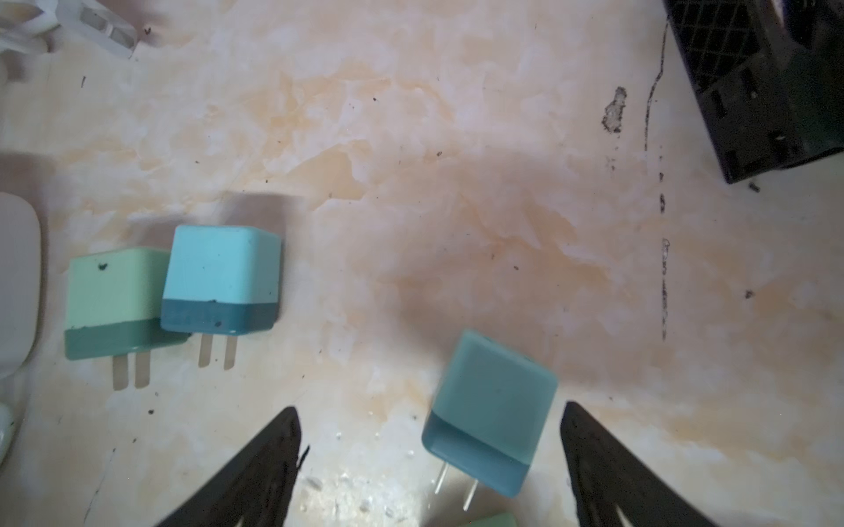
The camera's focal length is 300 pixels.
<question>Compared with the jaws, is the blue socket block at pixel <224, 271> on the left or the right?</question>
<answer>left</answer>
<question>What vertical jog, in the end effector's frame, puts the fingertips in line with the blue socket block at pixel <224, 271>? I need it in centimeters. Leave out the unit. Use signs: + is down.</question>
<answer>-2.5</answer>
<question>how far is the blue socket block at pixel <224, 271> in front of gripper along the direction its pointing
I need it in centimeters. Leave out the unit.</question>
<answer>5.0</answer>
